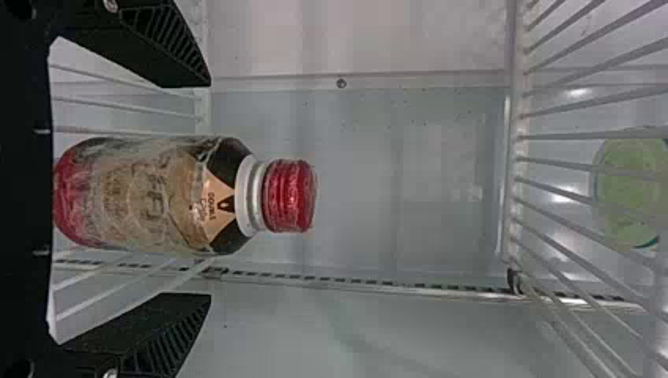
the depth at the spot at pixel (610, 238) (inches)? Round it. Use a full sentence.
The spot at pixel (610, 238) sits 6 inches from the camera.
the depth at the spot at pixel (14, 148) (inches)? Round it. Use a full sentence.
The spot at pixel (14, 148) sits 3 inches from the camera.
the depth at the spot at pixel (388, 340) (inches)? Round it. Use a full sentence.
The spot at pixel (388, 340) sits 9 inches from the camera.
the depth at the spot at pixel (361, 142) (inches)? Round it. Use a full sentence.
The spot at pixel (361, 142) sits 13 inches from the camera.
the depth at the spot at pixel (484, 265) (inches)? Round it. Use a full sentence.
The spot at pixel (484, 265) sits 12 inches from the camera.
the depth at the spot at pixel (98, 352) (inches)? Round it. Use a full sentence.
The spot at pixel (98, 352) sits 4 inches from the camera.
